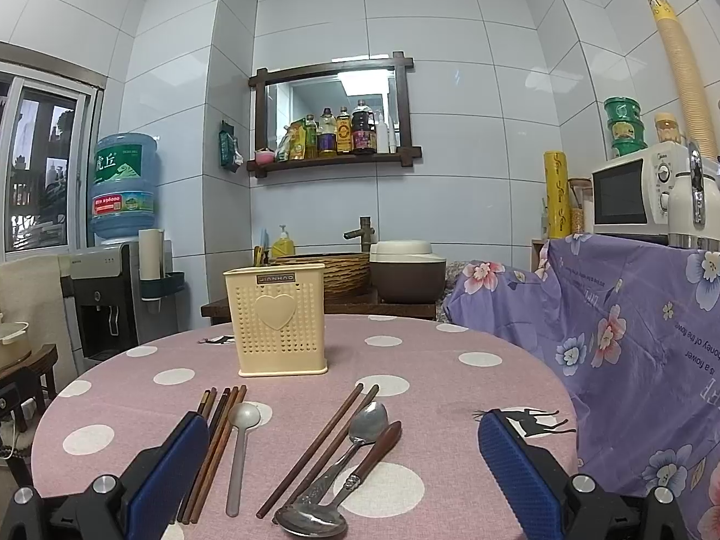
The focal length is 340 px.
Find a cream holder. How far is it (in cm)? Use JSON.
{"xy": [282, 320], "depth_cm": 46.4}
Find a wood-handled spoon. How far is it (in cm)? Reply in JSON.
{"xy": [317, 521], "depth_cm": 18.4}
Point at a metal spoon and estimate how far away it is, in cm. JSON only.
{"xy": [342, 465], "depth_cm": 27.3}
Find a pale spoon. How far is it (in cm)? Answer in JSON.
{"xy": [241, 445], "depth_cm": 30.2}
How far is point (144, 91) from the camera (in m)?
1.031
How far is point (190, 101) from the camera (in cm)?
101.5
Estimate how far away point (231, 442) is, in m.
0.309
